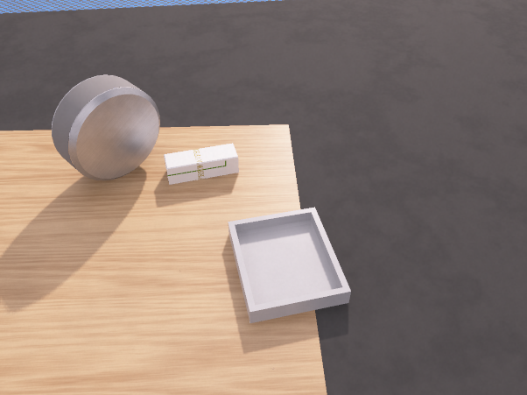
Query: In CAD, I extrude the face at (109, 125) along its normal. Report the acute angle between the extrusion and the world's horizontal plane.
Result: approx. 0°
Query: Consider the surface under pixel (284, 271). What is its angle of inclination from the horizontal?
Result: approx. 0°
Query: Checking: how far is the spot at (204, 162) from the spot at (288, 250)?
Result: approx. 11 cm
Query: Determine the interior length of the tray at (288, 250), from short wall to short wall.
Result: approx. 7 cm
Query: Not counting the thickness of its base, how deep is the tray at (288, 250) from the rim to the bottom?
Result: approx. 1 cm
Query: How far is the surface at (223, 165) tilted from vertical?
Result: approx. 0°
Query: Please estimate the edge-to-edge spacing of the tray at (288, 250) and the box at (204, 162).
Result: approx. 7 cm
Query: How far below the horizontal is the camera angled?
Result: approx. 44°
